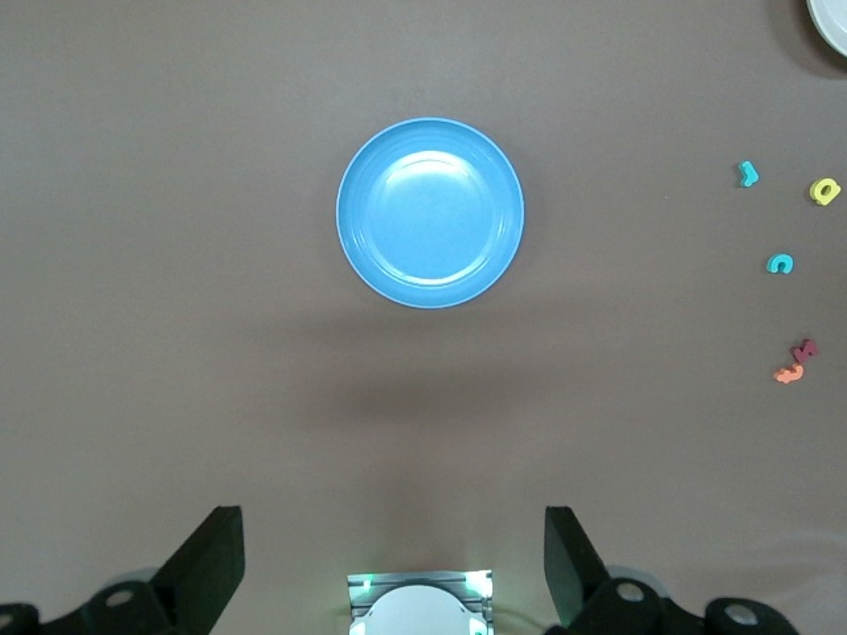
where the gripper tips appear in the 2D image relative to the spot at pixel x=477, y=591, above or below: Above
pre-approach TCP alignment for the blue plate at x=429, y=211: Right 12 millimetres / up 148 millimetres
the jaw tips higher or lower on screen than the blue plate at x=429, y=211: Lower
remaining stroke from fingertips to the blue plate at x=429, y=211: 404 millimetres
